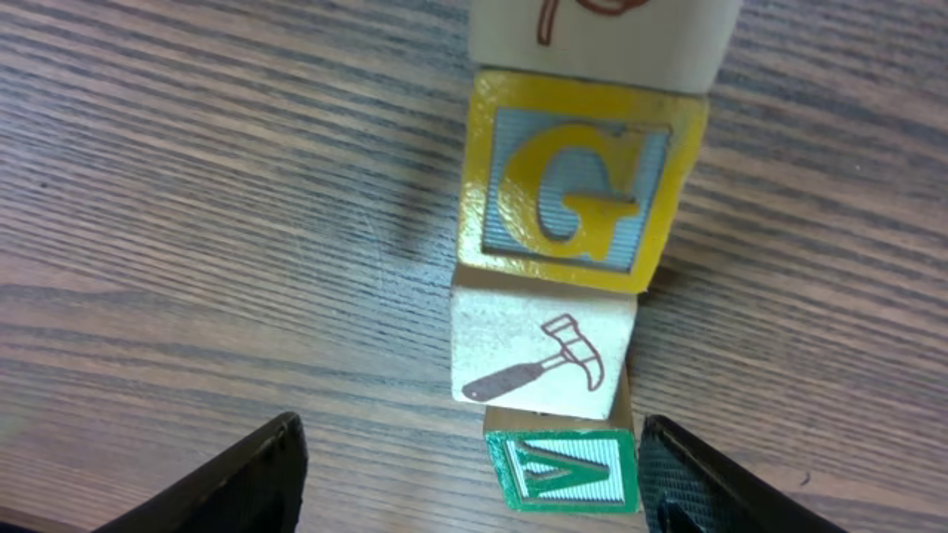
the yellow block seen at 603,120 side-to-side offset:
Right: 0.017m.
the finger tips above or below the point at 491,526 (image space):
Above.
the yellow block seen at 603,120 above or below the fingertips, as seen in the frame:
Above.
